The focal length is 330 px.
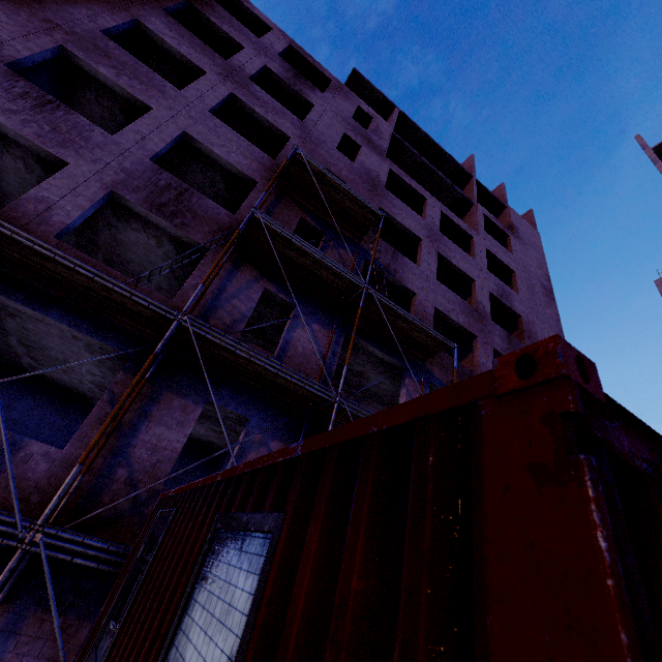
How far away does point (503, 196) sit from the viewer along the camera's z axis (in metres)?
28.7

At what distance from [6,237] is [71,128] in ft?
16.7

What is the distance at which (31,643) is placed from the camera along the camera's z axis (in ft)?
16.9

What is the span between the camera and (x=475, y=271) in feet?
61.9

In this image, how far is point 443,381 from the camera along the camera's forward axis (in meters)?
13.2

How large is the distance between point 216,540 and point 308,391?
6.30 meters

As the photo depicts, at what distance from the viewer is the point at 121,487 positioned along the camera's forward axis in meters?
6.54

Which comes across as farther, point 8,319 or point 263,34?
point 263,34

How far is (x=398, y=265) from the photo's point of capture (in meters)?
15.0

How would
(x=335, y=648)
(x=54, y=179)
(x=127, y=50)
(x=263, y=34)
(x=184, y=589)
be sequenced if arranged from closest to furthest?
1. (x=335, y=648)
2. (x=184, y=589)
3. (x=54, y=179)
4. (x=127, y=50)
5. (x=263, y=34)

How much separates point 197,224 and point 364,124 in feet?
53.7

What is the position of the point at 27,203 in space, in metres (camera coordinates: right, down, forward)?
(-7.18, -3.02, 7.83)

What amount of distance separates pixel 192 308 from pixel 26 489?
4.73 m

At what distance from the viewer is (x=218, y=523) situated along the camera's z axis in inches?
80.4

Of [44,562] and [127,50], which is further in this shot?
[127,50]

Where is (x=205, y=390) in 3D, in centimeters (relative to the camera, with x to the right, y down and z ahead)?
(-310, 147, 817)

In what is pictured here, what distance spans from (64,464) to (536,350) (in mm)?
8148

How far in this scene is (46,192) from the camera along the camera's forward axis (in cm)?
816

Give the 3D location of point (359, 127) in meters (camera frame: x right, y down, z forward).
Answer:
(1.62, -11.56, 18.83)

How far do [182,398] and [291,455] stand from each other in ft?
23.3

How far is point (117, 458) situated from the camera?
6.70 m

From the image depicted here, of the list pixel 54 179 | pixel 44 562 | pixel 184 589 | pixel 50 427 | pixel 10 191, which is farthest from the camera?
pixel 50 427

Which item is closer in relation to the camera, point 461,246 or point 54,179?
point 54,179
